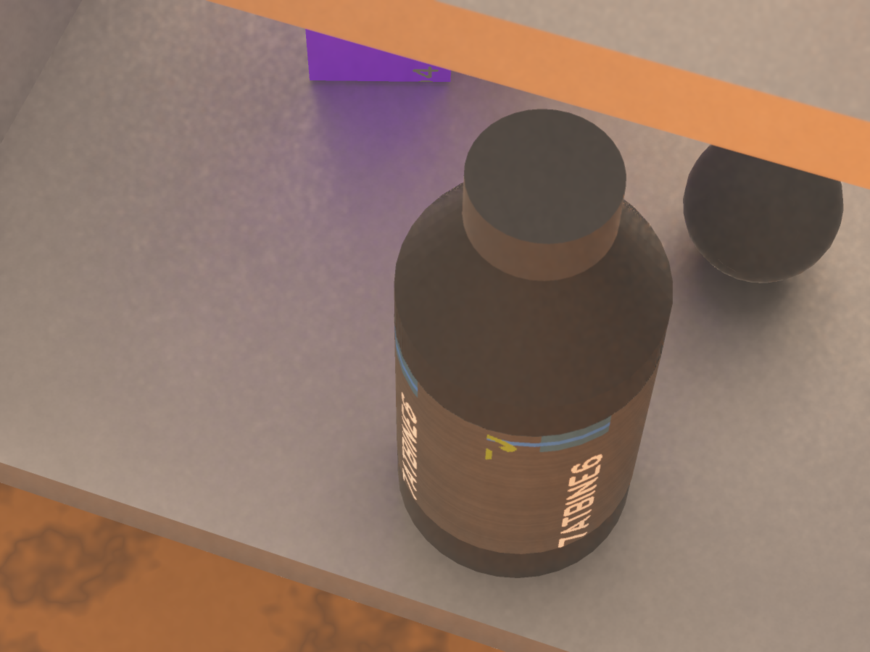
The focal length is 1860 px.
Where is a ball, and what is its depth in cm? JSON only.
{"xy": [759, 215], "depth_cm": 45.1}
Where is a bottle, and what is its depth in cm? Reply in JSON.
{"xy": [527, 348], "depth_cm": 35.7}
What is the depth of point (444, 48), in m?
0.254
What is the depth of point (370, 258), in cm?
48.4
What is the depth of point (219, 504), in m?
0.450
